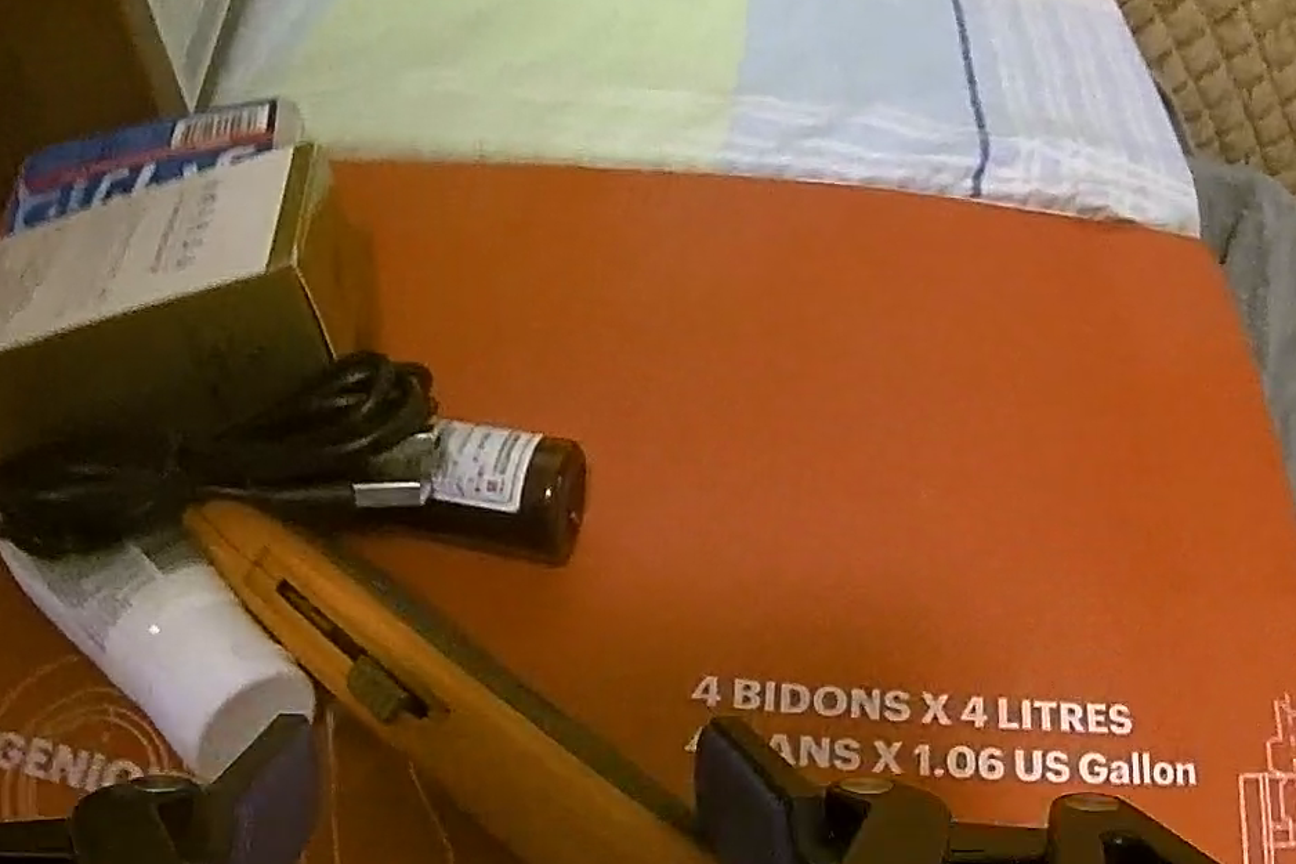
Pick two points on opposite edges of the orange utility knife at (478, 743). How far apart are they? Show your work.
Actual size: about 2.1 cm
Edge pixels: (443, 788), (525, 685)
Size in pixels = sqrt((525 - 443)^2 + (788 - 685)^2) = 132 px
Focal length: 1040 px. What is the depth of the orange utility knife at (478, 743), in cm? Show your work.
Depth = focal length * actual size / size in pixels = 1040 * 2.1 / 132 = 16.5 cm
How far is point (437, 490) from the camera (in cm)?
19.2
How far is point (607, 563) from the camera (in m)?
0.210
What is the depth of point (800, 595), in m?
0.202
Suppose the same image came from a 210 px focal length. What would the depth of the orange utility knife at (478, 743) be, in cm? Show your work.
Depth = focal length * actual size / size in pixels = 210 * 2.1 / 132 = 3.3 cm
